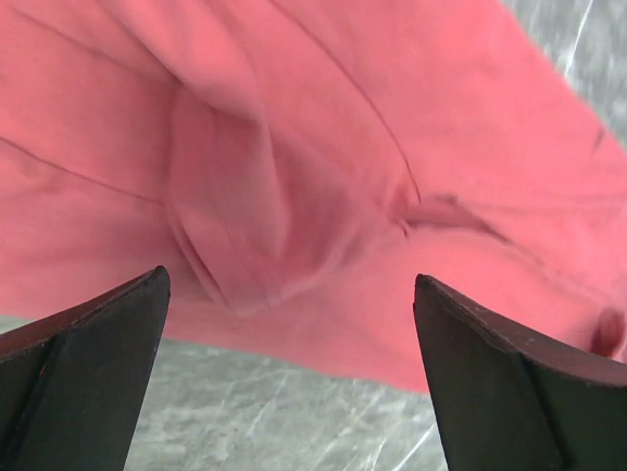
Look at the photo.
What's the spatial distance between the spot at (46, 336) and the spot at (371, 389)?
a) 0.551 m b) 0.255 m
b
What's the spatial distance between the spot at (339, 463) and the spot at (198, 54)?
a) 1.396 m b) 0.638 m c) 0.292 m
c
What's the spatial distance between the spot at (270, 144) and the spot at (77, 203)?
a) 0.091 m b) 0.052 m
a
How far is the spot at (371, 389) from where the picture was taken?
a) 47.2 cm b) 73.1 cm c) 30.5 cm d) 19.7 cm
c
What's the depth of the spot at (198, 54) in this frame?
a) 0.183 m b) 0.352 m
a
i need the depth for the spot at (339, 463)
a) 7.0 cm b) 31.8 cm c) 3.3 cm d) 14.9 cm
b
